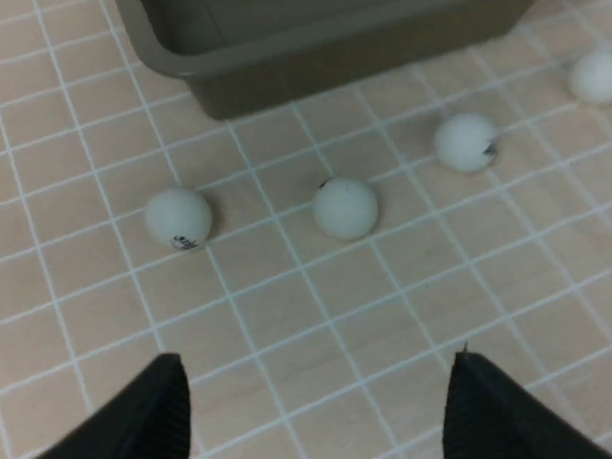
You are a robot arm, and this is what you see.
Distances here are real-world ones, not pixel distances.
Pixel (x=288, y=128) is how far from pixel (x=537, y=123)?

174 millimetres.

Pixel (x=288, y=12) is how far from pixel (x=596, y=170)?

251 millimetres.

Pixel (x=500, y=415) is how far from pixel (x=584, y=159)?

384 millimetres.

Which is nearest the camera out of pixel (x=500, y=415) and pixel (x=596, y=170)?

Pixel (x=500, y=415).

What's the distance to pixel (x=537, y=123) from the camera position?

447 millimetres.

